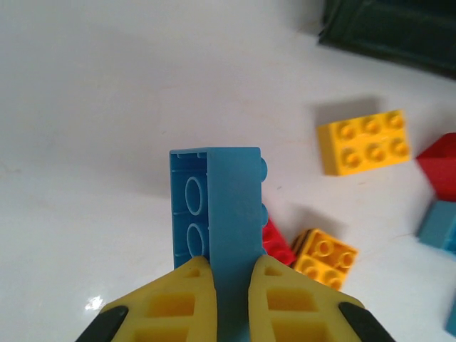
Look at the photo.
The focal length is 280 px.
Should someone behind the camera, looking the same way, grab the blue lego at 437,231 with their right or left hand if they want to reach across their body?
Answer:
left
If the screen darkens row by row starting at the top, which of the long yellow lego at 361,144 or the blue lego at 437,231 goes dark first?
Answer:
the long yellow lego
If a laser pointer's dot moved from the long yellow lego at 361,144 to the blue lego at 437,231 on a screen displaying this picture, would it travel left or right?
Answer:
right
